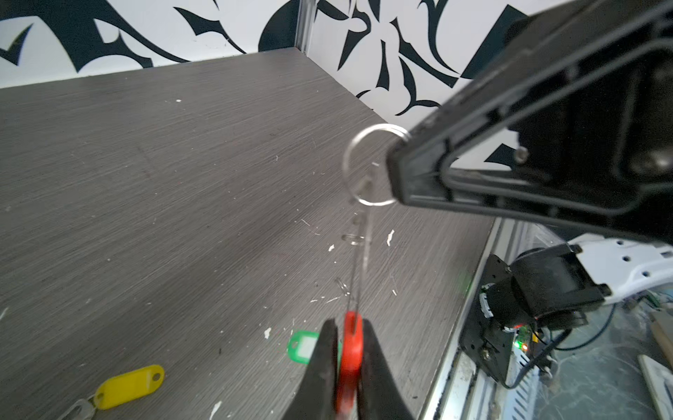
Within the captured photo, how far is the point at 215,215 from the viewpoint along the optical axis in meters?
0.339

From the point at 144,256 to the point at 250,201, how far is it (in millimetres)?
142

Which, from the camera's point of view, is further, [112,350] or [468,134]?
[112,350]

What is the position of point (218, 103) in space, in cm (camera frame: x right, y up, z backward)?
(-25.7, 18.4, -47.5)

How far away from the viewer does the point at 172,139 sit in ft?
1.283

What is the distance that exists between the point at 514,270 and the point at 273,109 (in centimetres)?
52.1

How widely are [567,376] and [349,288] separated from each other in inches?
14.12

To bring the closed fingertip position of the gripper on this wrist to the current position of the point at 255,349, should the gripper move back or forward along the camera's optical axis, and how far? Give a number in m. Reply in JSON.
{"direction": "forward", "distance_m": 0.171}

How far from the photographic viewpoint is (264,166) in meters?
0.418

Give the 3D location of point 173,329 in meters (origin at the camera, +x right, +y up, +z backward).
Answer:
(-0.185, -0.130, -0.252)

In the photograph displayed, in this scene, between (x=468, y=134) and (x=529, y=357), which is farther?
(x=529, y=357)

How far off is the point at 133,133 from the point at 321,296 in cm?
38.3

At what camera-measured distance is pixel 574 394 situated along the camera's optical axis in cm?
34.6

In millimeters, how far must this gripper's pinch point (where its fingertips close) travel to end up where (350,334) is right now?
24

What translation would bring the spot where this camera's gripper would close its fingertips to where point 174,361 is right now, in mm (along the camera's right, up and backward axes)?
(-174, -102, -145)

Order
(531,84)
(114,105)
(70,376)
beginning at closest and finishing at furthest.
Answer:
(531,84), (70,376), (114,105)

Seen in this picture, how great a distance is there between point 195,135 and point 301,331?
13.91 inches

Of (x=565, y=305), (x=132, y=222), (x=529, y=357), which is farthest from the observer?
(x=529, y=357)

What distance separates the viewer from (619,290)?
0.825 ft

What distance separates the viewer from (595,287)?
260mm

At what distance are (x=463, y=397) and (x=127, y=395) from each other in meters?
0.368

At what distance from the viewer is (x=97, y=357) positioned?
224 mm

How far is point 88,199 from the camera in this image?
0.299 meters

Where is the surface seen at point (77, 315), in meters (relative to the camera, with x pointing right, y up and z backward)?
(-0.269, -0.108, -0.236)

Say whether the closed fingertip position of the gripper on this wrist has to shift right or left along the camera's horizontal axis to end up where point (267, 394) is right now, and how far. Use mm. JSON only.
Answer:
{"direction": "left", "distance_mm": 80}

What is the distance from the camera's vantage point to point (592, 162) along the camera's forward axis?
0.073 m

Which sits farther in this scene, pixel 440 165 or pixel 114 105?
pixel 114 105
